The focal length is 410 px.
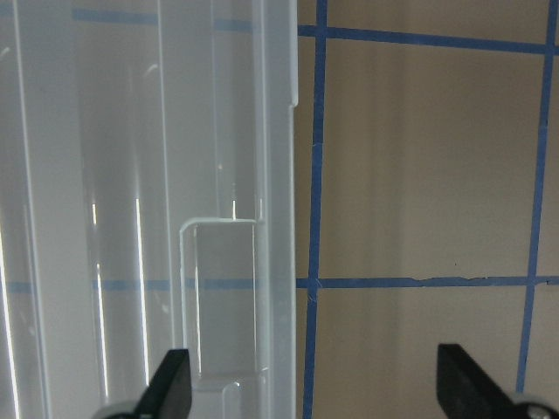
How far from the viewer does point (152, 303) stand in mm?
381

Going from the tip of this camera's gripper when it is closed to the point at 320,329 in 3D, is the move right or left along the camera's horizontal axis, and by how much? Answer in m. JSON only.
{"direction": "right", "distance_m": 0.028}

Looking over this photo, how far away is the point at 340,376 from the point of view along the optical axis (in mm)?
415

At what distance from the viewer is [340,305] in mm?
405

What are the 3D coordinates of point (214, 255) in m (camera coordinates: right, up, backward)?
(-0.063, -0.043, -0.383)

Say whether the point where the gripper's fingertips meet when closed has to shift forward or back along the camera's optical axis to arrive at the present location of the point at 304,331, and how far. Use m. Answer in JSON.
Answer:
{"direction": "forward", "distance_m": 0.244}

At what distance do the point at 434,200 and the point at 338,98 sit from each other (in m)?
0.14

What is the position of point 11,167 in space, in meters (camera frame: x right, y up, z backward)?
(-0.234, 0.037, -0.351)

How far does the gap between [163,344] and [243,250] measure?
118 mm

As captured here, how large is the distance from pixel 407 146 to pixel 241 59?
0.18m

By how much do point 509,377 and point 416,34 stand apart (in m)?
0.37

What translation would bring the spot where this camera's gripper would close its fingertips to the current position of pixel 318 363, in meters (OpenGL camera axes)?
(0.026, -0.098, -0.250)

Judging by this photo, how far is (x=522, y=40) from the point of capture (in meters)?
0.40

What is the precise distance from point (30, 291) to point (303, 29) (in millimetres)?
343

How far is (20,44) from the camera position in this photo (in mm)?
340

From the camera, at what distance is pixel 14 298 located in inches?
14.34

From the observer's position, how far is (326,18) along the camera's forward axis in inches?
14.57

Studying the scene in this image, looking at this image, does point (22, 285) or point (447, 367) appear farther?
point (22, 285)

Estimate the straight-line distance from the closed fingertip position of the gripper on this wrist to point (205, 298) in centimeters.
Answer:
24.3

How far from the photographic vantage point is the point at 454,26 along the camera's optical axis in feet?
1.27

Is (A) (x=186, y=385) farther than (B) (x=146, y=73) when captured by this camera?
No

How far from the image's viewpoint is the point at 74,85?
1.146ft

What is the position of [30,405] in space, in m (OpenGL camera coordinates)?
(-0.236, -0.184, -0.378)

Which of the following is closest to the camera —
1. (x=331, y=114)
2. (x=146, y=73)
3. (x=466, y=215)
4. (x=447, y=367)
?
(x=447, y=367)

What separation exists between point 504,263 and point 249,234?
267mm

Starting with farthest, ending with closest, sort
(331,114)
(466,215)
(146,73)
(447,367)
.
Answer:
(466,215)
(331,114)
(146,73)
(447,367)
